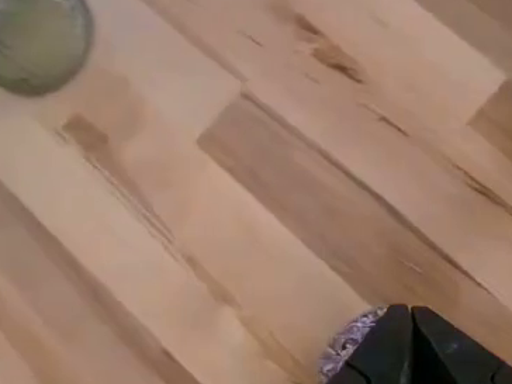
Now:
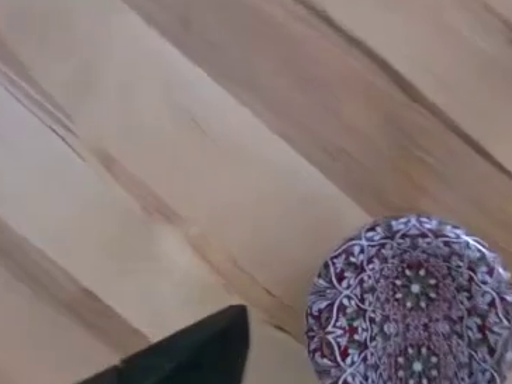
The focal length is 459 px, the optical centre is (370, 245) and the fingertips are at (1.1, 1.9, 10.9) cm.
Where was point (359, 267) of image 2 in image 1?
[355, 341]
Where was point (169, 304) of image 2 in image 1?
[226, 364]
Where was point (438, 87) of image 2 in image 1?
[419, 216]
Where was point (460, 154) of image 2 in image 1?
[437, 264]
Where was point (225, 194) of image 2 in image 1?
[269, 287]
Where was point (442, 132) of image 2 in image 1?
[423, 248]
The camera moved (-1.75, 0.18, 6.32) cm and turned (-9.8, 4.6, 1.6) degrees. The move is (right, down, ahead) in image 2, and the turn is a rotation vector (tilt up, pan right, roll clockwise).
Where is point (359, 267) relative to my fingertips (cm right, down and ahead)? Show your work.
Same point in image 1: (355, 341)
Lens distortion: small
Corrected for the turn = (355, 341) rotated by (9.8, -4.6, -1.6) degrees = (320, 262)
Shift in x = 320 - 359 = -39 px
Pixels from centre = 320 - 370 = -50 px
Depth = (focal length × move right - pixels from centre × move ahead) / shift = (459 × (-1.75) - (-50) × 6.32) / (-39) = (-803.25 - (-316)) / (-39) = -487.25 / (-39) = 12.5 cm
Right of the camera = (x - centre x) × depth / focal length = (359 - 370) × 12.5 / 459 = -0.3 cm
Down from the camera = (y - centre y) × depth / focal length = (267 - 245) × 12.5 / 459 = 0.6 cm
Offset = (right, down, depth) - fingertips = (-0.3, 0.6, 12.5) - (1.1, 1.9, 10.9) = (-1.4, -1.3, 1.6) cm
Would the fingertips close on that exact spot? no
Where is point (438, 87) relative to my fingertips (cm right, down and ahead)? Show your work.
Same point in image 1: (419, 216)
Lens distortion: small
Corrected for the turn = (419, 216) rotated by (9.8, -4.6, -1.6) degrees = (381, 135)
Shift in x = 381 - 438 = -57 px
Pixels from centre = 381 - 370 = 11 px
Depth = (focal length × move right - pixels from centre × move ahead) / shift = (459 × (-1.75) - 11 × 6.32) / (-57) = (-803.25 - 69.52) / (-57) = -872.77 / (-57) = 15.3 cm
Right of the camera = (x - centre x) × depth / focal length = (438 - 370) × 15.3 / 459 = 2.3 cm
Down from the camera = (y - centre y) × depth / focal length = (87 - 245) × 15.3 / 459 = -5.3 cm
Offset = (right, down, depth) - fingertips = (2.3, -5.3, 15.3) - (1.1, 1.9, 10.9) = (1.2, -7.2, 4.4) cm
Would the fingertips close on that exact spot? no
